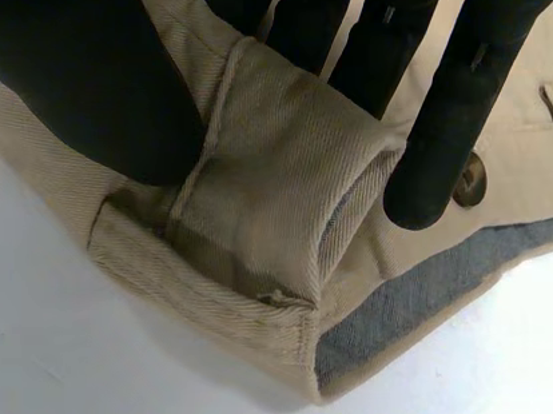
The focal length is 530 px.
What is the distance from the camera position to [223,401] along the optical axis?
124mm

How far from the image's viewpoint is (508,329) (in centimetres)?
18.2

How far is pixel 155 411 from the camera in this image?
0.116 metres

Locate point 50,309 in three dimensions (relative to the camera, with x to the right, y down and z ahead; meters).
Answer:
(-0.049, 0.022, 0.112)

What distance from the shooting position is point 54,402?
108 millimetres

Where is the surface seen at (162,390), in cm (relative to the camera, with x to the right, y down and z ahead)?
(-2.6, 4.2, 11.8)

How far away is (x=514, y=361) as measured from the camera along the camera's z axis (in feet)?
0.587

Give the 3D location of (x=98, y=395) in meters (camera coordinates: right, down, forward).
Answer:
(-0.039, 0.041, 0.112)

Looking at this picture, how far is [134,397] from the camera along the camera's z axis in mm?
115

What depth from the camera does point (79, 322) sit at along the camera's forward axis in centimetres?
11.4

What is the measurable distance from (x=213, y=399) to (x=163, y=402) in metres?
0.012

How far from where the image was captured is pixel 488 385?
0.555 ft

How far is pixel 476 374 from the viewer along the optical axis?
16.8cm
